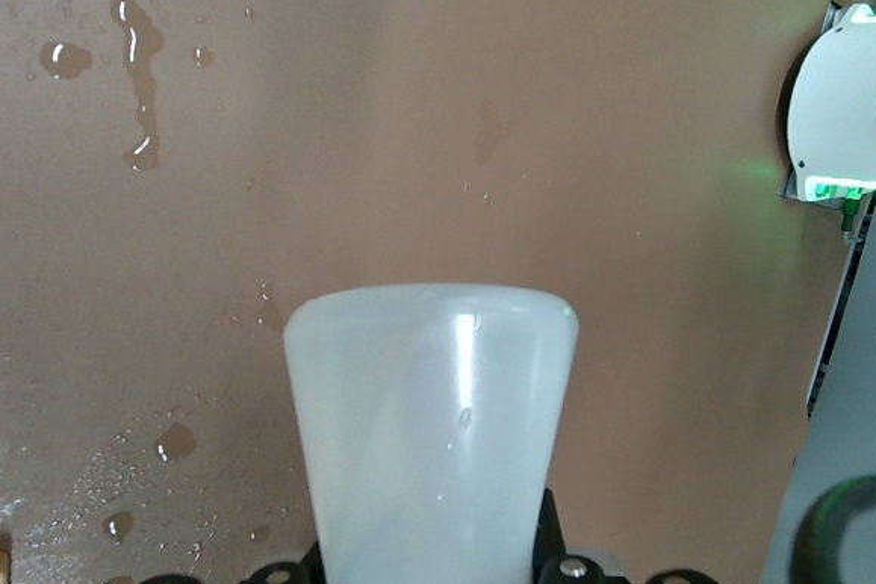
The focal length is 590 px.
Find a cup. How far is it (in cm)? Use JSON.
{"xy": [428, 385], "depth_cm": 11.7}
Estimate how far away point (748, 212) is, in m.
0.568
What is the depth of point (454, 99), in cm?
35.8
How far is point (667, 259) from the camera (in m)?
0.518
